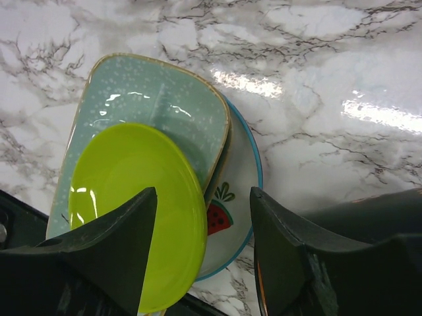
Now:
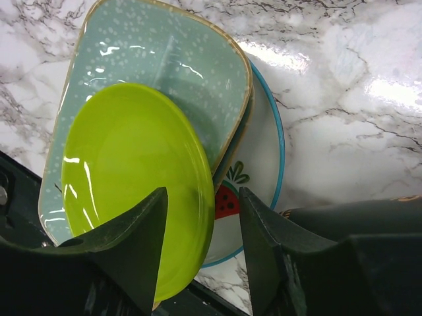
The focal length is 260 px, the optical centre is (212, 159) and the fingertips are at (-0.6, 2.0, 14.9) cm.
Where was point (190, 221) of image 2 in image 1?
[185, 236]
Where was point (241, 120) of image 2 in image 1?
[223, 147]
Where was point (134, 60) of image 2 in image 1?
[131, 103]
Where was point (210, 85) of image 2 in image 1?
[196, 120]
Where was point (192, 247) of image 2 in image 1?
[189, 259]
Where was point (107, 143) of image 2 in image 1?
[110, 173]
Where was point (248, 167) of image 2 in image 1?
[233, 187]
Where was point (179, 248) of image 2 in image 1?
[178, 260]
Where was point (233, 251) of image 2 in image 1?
[224, 263]
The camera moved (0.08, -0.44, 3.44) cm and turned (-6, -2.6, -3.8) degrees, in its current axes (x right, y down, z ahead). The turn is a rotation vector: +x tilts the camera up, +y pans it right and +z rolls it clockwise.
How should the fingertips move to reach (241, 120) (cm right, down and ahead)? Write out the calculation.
Same point in image 1: (223, 147)
Lens distortion: small
With the camera's turn undone = (223, 147) rotated by (6, 2.6, 3.8) degrees = (237, 121)
Parallax in x = 237 − 241 = -4 px, too small to triangulate
Depth by eye ≈ 15.1 cm
Right of the camera = (x − centre x) × depth / focal length = (241 − 212) × 15.1 / 260 = 1.7 cm
Down from the camera = (y − centre y) × depth / focal length = (120 − 159) × 15.1 / 260 = -2.3 cm
From the fingertips = (right, down, depth) − fingertips = (1.7, -2.3, 15.1) − (-0.6, 2.0, 14.9) = (2.3, -4.3, 0.2) cm
Would the fingertips close on that exact spot? no
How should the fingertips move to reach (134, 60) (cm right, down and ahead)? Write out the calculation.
Same point in image 1: (131, 103)
Lens distortion: small, but the shift is too small to rely on once the turn is undone
Depth by eye ≈ 18.3 cm
Right of the camera ≈ -5.6 cm
Down from the camera ≈ -7.1 cm
From the fingertips = (right, down, depth) − fingertips = (-5.6, -7.1, 18.3) − (-0.6, 2.0, 14.9) = (-5.0, -9.1, 3.4) cm
Would the fingertips close on that exact spot? no
